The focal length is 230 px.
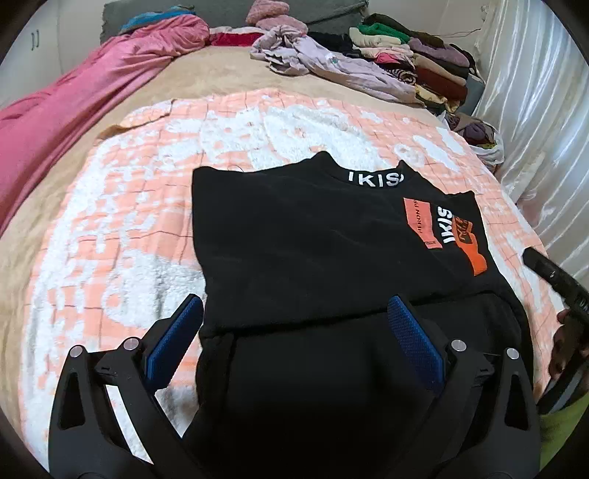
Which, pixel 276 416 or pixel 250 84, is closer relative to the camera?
pixel 276 416

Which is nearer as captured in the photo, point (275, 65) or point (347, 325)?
point (347, 325)

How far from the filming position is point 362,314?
0.163m

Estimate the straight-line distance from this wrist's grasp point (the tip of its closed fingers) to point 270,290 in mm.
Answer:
29

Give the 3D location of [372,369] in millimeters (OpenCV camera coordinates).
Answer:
(59, 101, 142)

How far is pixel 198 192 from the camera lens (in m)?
0.199

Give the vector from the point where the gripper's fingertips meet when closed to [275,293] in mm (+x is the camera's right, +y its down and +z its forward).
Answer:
(-13, 5, 23)

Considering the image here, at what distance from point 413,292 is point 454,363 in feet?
0.431

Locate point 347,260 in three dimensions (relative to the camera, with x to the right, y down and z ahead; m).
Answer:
(0.045, 0.021, 0.184)

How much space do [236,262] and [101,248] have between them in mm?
157

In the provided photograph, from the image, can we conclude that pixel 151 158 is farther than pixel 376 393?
Yes

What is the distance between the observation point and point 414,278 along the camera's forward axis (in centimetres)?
18.3

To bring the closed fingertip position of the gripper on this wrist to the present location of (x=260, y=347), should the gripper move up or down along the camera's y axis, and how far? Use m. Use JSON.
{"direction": "down", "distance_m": 0.043}

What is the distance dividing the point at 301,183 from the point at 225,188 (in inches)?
3.07

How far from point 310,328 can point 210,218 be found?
0.408 ft

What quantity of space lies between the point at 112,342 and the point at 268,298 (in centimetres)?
14.1

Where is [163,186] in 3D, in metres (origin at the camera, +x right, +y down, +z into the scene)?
(-0.155, -0.057, 0.234)

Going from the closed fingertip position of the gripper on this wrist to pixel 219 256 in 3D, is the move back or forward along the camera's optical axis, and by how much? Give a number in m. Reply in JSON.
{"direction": "forward", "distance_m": 0.042}

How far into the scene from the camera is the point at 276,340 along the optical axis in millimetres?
147

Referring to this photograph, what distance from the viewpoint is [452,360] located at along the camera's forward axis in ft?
0.182

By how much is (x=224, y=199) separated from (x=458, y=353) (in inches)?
7.81

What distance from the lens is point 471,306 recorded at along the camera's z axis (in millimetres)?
187

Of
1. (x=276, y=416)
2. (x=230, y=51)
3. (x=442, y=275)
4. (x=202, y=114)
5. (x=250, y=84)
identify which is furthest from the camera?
(x=230, y=51)

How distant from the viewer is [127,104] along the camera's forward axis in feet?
1.320

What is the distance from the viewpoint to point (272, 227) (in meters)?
0.188

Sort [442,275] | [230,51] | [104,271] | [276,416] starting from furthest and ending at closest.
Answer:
[230,51]
[442,275]
[104,271]
[276,416]

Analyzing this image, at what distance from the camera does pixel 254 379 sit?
0.421 ft
